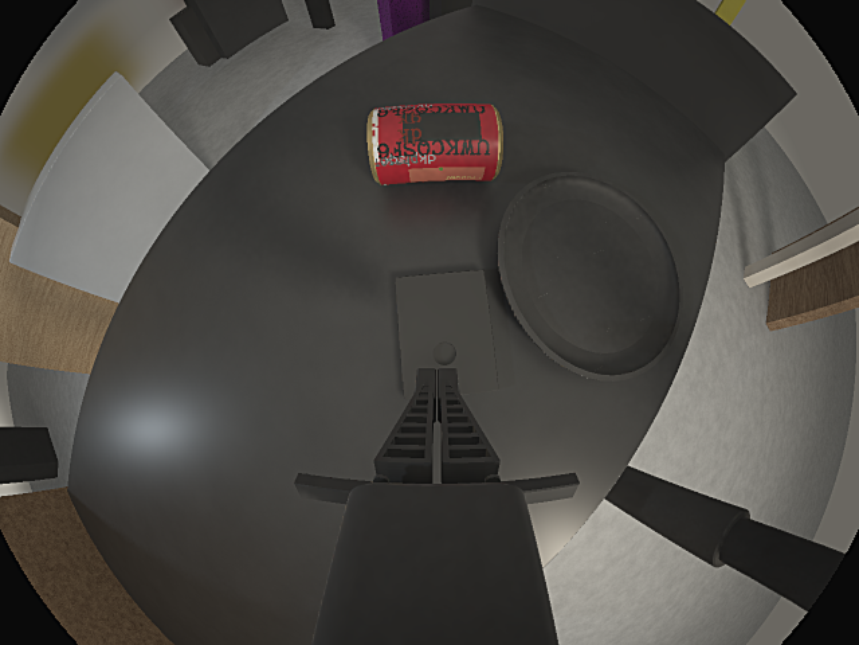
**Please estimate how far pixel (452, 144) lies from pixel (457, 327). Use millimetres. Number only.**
146

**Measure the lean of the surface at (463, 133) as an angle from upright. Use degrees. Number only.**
56

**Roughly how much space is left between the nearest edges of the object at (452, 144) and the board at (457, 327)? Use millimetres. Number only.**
83

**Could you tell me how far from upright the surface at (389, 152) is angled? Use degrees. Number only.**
35

